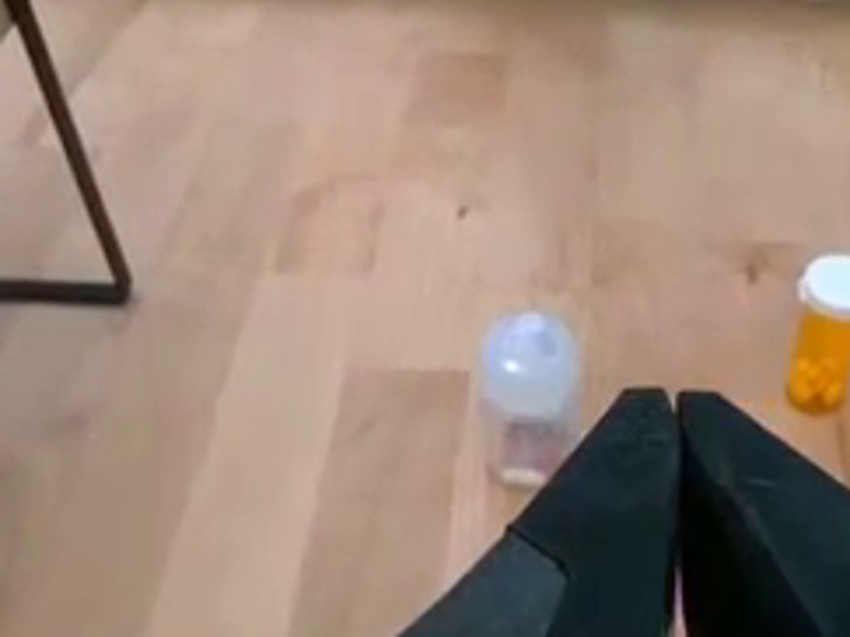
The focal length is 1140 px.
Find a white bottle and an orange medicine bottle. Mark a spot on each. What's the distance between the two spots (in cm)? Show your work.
White bottle: at (533, 355), depth ≈ 37.2 cm
Orange medicine bottle: at (837, 278), depth ≈ 39.2 cm
Offset across the image ≈ 10.8 cm
Depth offset = 39.2 − 37.2 = 2.0 cm
Distance = √(offset across the image² + depth offset²) = √(10.8² + 2.0²) = 11.0 cm
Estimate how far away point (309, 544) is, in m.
0.385
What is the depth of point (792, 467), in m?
0.087
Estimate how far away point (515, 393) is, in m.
0.372
